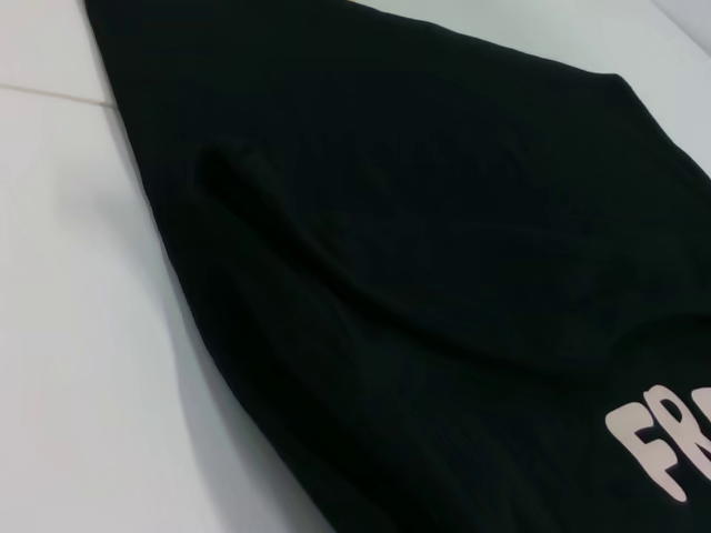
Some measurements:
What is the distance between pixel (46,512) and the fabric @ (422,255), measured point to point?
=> Roughly 210 millimetres.
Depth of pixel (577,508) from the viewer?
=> Roughly 276 millimetres.
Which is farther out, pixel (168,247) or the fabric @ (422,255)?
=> The fabric @ (422,255).
